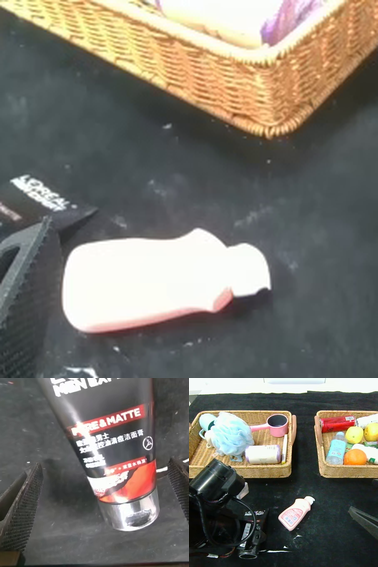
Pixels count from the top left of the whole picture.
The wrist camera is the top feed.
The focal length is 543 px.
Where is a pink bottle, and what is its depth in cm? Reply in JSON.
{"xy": [152, 283], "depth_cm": 30.0}
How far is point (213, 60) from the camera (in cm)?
35.1
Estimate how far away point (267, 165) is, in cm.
36.1
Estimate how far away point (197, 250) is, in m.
0.31
